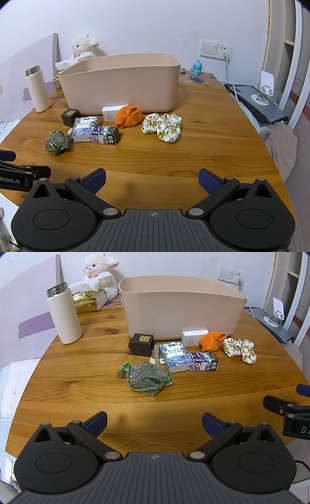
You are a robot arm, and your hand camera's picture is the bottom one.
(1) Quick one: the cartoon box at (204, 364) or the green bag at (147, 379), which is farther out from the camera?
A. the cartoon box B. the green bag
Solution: A
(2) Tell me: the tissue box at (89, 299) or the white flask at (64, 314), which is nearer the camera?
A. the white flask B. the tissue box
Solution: A
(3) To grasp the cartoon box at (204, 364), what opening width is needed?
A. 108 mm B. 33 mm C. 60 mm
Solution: B
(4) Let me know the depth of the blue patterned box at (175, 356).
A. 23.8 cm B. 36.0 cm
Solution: A
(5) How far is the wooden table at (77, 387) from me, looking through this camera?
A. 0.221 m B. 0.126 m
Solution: A
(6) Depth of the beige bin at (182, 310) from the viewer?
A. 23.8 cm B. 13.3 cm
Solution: A
